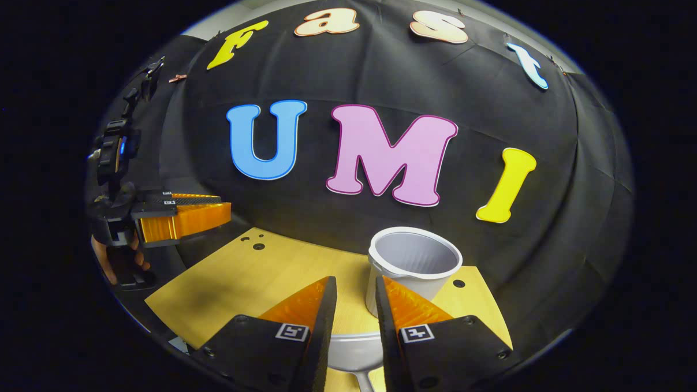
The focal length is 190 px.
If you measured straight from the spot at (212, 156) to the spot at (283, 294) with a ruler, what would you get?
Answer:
67.6 cm
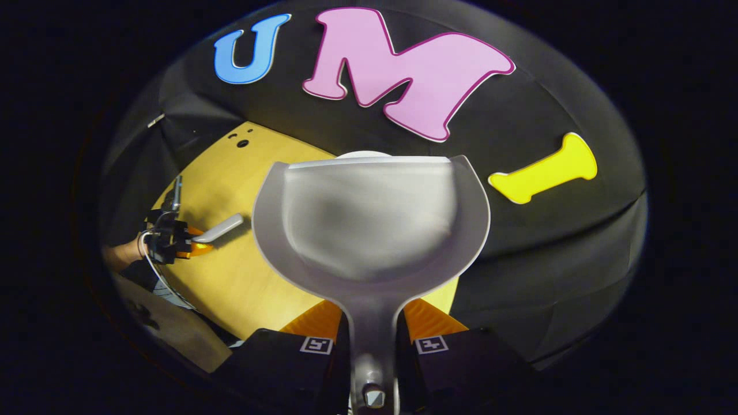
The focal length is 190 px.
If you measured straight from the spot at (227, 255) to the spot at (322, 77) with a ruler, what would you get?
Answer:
52.9 cm
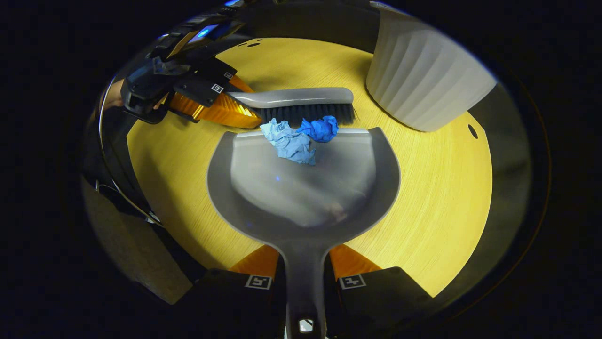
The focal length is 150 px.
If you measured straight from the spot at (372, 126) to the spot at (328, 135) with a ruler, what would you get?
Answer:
9.1 cm
